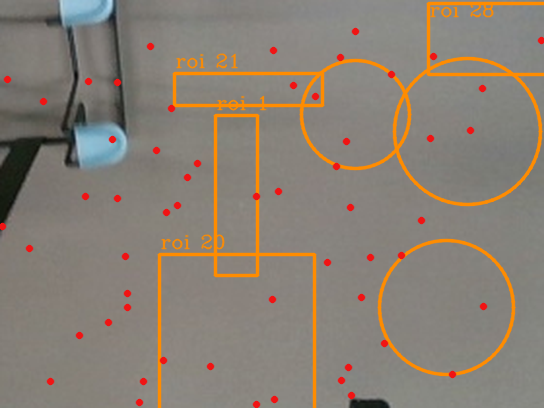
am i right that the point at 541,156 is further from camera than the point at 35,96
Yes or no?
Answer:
Yes
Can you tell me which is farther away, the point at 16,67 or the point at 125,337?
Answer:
point at 125,337
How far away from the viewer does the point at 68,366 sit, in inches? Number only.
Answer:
22.4
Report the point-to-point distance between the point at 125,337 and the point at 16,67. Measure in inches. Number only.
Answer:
8.6
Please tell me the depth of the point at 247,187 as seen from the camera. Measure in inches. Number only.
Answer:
21.2
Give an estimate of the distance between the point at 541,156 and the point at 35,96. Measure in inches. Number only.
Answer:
14.2
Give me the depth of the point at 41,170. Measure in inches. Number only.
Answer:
20.0
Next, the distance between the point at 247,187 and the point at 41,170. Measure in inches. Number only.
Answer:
5.7
